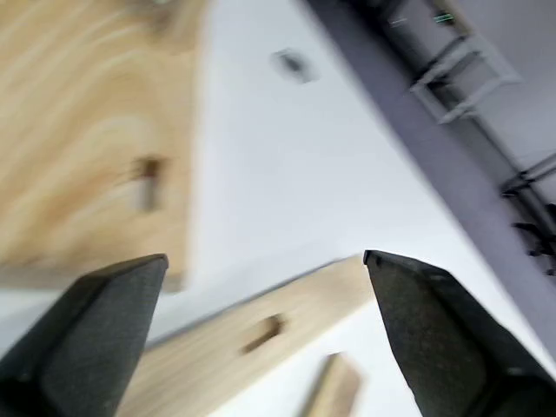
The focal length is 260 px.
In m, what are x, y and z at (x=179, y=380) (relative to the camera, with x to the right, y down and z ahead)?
(-0.042, 0.067, 0.116)

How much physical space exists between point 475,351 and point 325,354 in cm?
12.7

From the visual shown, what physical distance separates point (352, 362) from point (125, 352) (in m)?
0.142

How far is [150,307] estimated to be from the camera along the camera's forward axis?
8.9 centimetres

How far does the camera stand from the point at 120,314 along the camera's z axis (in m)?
0.072

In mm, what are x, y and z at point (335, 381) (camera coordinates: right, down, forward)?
(36, 93, 158)

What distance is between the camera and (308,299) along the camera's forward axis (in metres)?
0.171

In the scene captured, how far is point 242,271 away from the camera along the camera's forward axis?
0.167 meters

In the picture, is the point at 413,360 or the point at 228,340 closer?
the point at 413,360

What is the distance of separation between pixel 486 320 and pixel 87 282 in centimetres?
9.4

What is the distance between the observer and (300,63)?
12.22 inches

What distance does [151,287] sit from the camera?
3.52 inches

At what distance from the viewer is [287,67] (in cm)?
29.4

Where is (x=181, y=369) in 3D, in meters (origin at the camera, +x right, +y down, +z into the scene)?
(-0.042, 0.064, 0.118)

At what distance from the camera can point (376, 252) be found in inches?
3.82

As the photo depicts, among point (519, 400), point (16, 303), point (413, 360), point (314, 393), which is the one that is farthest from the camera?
point (314, 393)

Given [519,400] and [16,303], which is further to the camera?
[16,303]

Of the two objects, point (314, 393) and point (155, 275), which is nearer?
point (155, 275)

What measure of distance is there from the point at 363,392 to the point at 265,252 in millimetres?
107

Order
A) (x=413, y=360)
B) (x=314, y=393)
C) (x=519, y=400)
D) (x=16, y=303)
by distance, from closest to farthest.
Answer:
(x=519, y=400)
(x=413, y=360)
(x=16, y=303)
(x=314, y=393)

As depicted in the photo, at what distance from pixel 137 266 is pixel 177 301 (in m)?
0.063

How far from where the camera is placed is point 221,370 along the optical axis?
4.97 inches

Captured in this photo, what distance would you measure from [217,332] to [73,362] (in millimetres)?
83
